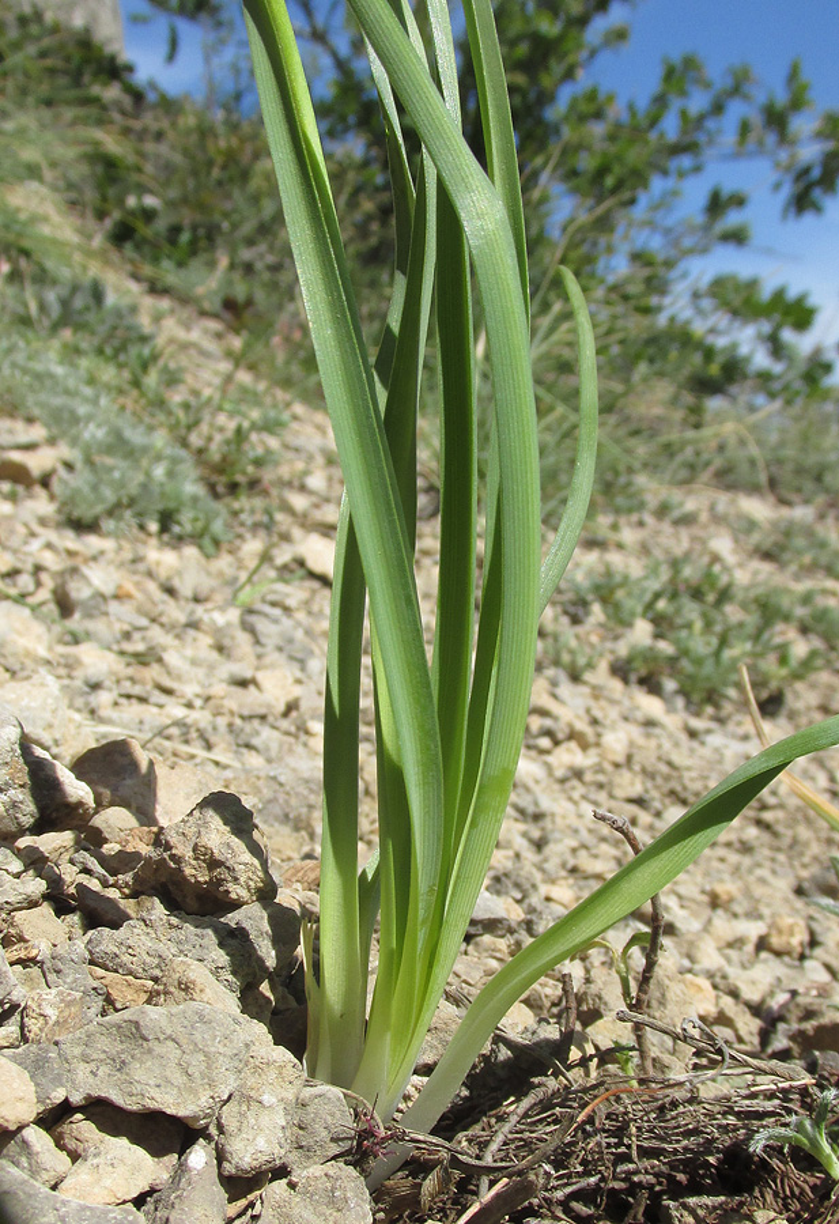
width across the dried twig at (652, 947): 0.3 cm
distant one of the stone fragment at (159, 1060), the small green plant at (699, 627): the small green plant
